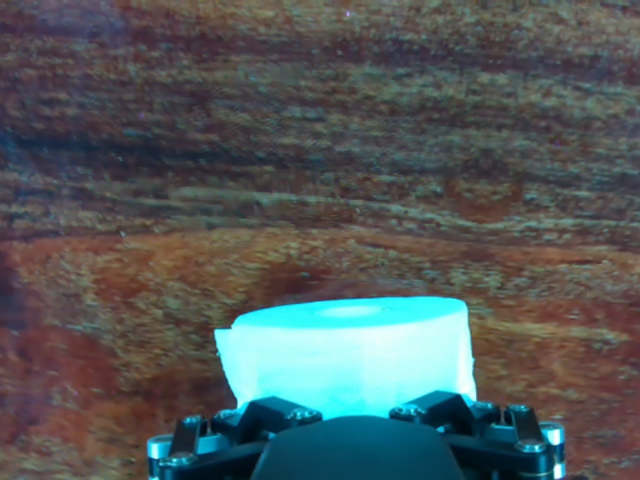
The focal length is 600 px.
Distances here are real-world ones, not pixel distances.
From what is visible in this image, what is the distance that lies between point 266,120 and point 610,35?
0.220 m

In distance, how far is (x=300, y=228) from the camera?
0.374 m

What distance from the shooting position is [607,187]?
0.364 metres

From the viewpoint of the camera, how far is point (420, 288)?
0.369 metres

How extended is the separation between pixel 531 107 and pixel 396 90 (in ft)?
0.276

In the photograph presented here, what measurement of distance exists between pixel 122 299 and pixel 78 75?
0.140 meters

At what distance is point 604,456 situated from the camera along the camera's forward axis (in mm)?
360

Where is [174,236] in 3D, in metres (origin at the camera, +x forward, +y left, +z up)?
(0.378, 0.089, 0.002)

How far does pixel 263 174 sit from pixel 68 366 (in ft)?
0.545

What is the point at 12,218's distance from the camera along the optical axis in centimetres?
38.3

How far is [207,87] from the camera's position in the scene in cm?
37.9

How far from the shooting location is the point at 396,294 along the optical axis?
370 millimetres

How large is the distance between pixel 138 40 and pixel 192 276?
149mm

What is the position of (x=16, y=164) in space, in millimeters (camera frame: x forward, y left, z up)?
(383, 185, 46)

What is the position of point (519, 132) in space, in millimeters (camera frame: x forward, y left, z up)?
(368, -124, 67)

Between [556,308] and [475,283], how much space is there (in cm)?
5.3

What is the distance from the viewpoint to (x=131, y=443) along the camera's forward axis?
0.375 meters

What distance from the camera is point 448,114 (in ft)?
1.216
